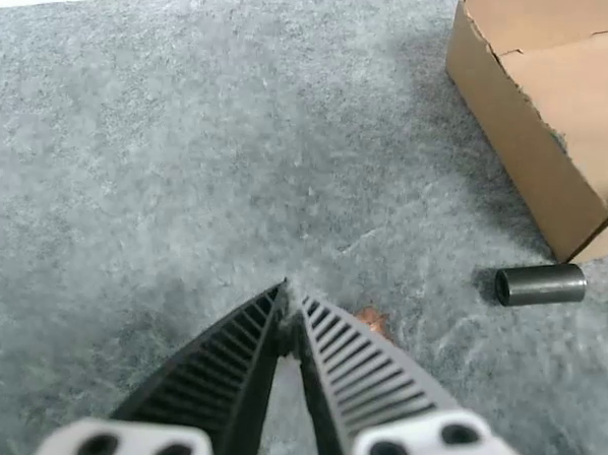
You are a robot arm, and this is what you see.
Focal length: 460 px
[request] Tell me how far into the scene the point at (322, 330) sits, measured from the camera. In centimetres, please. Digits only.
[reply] 10.9
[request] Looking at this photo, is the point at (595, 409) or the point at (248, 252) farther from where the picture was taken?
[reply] point at (248, 252)
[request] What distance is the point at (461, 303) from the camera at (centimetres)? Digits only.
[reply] 21.4
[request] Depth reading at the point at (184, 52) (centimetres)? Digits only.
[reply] 31.8
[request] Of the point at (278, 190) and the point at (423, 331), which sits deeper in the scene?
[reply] point at (278, 190)
